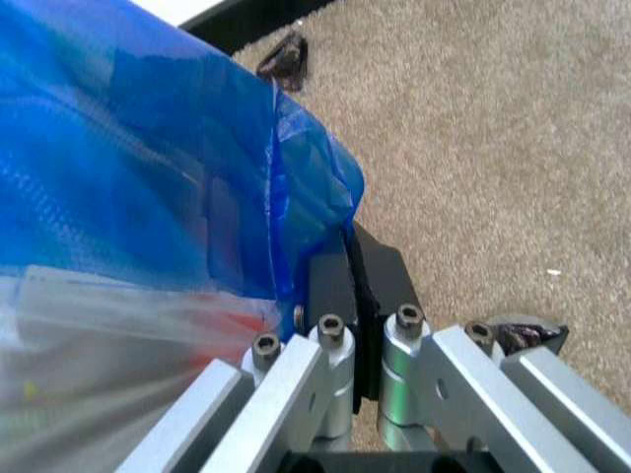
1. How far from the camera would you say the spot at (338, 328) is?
86 mm
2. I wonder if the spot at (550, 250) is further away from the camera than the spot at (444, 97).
no
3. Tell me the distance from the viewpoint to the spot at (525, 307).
244 mm
